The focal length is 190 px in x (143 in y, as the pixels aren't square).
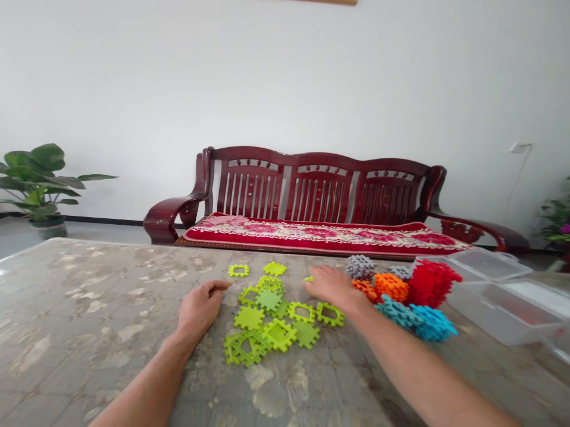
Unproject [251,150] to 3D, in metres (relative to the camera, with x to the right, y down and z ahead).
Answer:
(-0.232, -0.567, 1.240)

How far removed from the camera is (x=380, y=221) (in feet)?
4.86

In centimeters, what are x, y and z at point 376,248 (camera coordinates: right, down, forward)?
(46.7, 23.6, 99.7)

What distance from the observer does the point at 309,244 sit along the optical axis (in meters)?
0.94

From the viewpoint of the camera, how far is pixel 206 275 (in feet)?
1.58

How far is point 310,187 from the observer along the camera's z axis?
1363 mm

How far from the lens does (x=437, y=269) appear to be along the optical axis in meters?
0.40

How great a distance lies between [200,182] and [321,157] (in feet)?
2.85

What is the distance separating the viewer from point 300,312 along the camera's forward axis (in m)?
0.39

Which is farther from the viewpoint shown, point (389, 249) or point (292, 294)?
point (389, 249)

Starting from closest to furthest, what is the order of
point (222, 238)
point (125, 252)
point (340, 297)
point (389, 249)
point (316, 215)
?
point (340, 297), point (125, 252), point (222, 238), point (389, 249), point (316, 215)

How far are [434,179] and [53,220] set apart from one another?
2.84m

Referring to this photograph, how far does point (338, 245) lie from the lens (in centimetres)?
95.7

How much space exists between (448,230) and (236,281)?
4.797 feet

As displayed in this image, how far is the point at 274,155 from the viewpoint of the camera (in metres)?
1.26

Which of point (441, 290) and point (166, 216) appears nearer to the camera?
point (441, 290)

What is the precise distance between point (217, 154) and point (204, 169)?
16.2 cm

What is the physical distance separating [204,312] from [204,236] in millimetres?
654

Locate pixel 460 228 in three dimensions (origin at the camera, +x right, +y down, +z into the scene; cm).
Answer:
(108.3, 11.9, 123.5)

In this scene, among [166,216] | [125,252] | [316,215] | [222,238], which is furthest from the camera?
[316,215]

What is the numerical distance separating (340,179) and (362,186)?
177 mm

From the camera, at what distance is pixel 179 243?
85.6cm

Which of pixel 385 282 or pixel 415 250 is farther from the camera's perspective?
pixel 415 250
